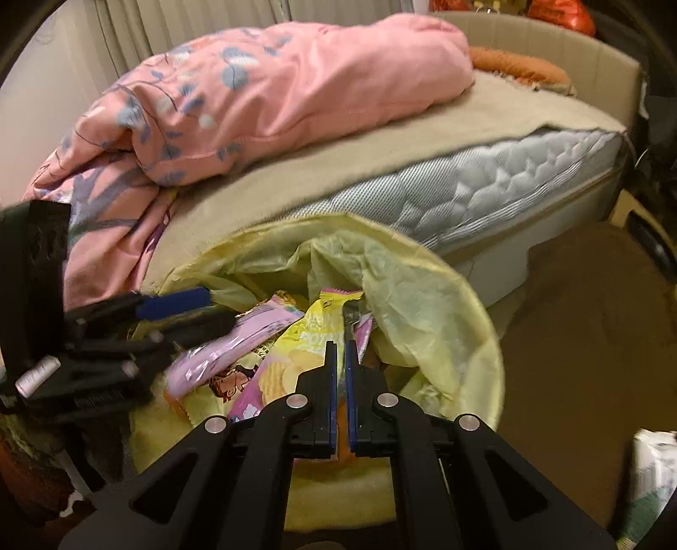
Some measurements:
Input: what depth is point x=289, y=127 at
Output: 240 mm, roughly.
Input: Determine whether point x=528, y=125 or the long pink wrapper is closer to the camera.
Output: Going with the long pink wrapper.
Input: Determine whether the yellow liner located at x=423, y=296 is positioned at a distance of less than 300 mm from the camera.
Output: Yep.
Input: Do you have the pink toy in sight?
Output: Nope.
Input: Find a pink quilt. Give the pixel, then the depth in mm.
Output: x=296, y=85, 223 mm
